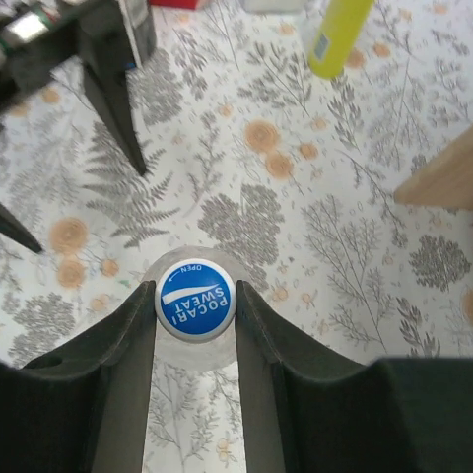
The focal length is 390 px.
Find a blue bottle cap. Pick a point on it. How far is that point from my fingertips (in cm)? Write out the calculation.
Where the fingertips would meet: pixel (196, 290), depth: about 14.9 cm
Blue bottle cap: pixel (194, 301), depth: about 13.2 cm
Forward = object depth - fingertip depth = 13.2 - 14.9 = -1.7 cm
Right of the fingertips: about -0.1 cm
Down from the fingertips: about 0.1 cm
Distance = sqrt(forward^2 + right^2 + down^2) = sqrt((-1.7)^2 + (-0.1)^2 + 0.1^2) = 1.7 cm
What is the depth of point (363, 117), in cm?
44.5
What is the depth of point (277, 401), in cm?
6.7
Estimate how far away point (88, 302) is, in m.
0.384
